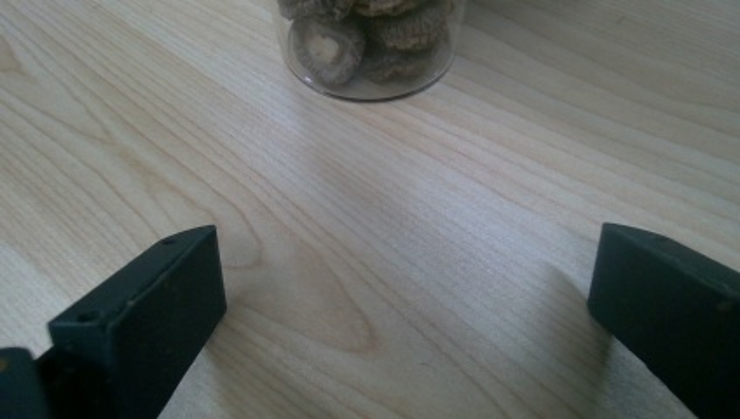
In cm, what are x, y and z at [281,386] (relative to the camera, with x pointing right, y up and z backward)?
(-2.0, -4.1, -8.8)

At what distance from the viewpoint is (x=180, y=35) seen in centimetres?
14.2

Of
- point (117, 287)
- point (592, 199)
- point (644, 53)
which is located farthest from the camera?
point (644, 53)

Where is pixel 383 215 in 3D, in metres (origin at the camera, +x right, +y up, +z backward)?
(0.004, -0.002, -0.108)

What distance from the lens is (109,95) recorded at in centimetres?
12.9

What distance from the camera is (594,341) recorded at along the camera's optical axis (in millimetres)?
93

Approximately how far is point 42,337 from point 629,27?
212 millimetres

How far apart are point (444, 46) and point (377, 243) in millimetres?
68

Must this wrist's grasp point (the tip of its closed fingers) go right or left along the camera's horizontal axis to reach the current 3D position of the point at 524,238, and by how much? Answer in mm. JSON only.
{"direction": "right", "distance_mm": 34}

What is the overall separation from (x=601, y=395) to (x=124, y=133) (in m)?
0.152

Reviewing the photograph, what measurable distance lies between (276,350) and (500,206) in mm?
72

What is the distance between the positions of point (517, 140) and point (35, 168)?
149 mm

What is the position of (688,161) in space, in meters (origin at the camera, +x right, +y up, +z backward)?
(0.099, 0.015, -0.116)

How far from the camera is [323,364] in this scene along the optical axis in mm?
90

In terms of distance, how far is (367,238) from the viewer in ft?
0.344

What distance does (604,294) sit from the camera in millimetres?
79

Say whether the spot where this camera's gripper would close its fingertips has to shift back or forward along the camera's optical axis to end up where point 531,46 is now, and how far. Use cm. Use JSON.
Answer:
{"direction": "forward", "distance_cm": 2.7}

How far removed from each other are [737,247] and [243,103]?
15.2 centimetres

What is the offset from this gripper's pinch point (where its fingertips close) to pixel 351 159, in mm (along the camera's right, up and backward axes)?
(-14, 22, -4)

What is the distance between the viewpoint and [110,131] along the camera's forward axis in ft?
0.399

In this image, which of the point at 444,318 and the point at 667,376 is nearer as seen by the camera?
the point at 667,376

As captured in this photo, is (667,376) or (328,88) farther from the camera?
(328,88)

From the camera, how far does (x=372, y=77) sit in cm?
12.0

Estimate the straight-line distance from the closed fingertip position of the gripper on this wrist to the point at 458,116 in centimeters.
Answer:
4.4

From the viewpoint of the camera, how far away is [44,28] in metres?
0.144

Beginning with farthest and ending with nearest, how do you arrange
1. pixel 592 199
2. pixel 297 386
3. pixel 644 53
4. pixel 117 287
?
pixel 644 53 → pixel 592 199 → pixel 297 386 → pixel 117 287

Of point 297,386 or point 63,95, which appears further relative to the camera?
point 63,95
